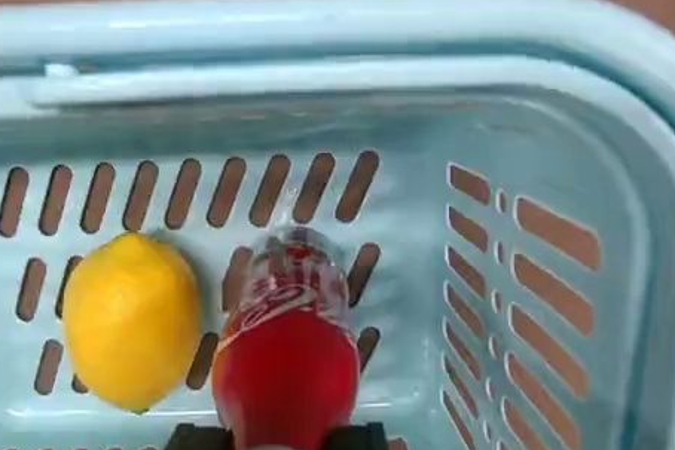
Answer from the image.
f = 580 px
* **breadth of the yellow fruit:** 6.2 cm.
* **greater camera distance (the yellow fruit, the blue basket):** The yellow fruit.
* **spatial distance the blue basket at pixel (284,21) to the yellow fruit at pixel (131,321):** 18.4 cm.
